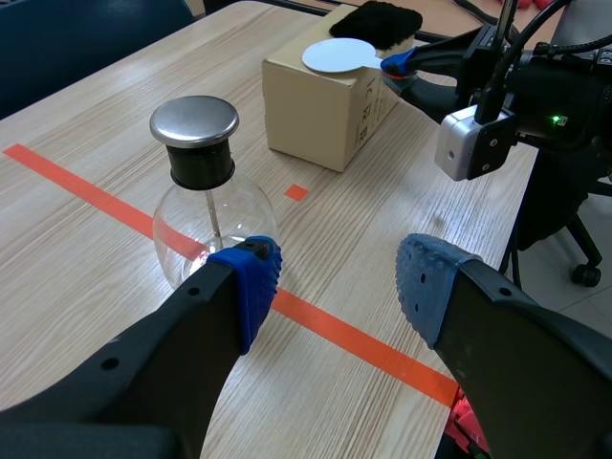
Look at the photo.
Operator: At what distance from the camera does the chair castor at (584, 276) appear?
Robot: 115.6 centimetres, roughly.
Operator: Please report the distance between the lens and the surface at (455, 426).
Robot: It's roughly 25.3 centimetres from the lens.
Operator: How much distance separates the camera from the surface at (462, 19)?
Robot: Close to 66.9 centimetres.
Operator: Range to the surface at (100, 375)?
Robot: Its depth is about 7.0 centimetres.
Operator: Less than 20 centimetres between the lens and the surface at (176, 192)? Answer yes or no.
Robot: no
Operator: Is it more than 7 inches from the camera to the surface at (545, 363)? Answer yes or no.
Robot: no
